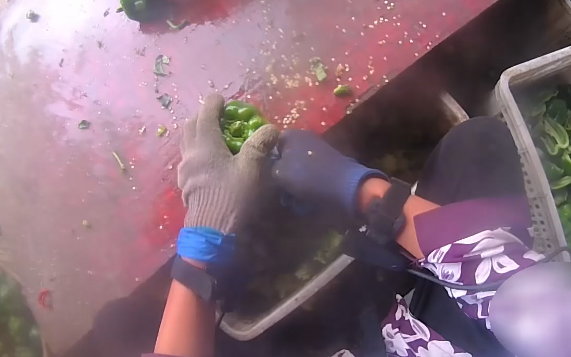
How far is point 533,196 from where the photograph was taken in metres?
0.423

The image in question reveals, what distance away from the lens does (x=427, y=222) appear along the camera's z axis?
0.267 m

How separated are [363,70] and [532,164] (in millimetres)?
315

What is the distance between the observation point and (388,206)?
274 millimetres

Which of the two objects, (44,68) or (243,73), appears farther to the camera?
(44,68)

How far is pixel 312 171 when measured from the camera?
306 mm

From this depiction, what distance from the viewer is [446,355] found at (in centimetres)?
30.3

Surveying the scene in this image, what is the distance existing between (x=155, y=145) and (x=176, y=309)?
0.260 meters

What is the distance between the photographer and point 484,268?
23.5 cm

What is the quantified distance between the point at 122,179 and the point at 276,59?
0.295m

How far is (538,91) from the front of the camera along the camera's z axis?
0.509 meters

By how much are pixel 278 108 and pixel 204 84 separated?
12.3cm

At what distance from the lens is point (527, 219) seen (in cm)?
24.8

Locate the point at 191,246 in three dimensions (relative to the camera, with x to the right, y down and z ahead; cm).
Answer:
(-9.5, 6.7, 30.7)

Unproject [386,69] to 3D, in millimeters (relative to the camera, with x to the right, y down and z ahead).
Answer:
(133, -145, 397)

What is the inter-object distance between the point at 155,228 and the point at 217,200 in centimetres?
18.1

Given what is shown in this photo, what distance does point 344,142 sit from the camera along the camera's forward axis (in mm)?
636

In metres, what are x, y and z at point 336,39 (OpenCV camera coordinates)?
(0.069, -0.194, 0.417)

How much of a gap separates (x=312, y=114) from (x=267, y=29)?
15.9cm
